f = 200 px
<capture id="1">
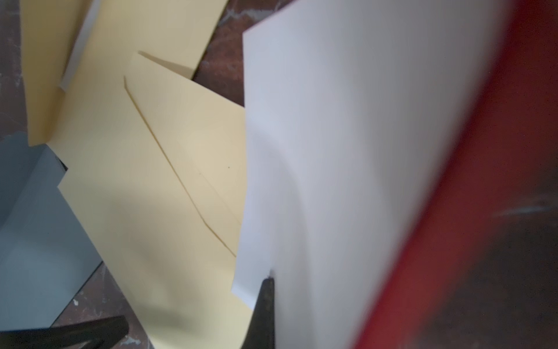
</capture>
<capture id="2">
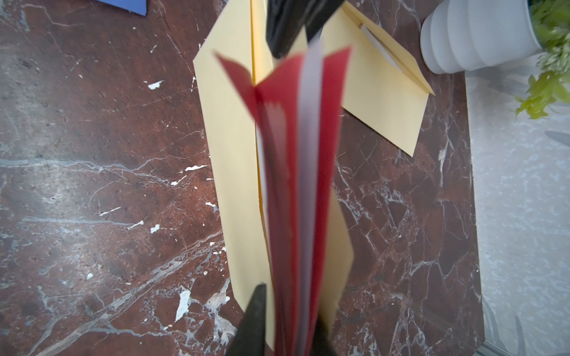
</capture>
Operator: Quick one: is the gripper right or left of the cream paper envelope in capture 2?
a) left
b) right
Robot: a)
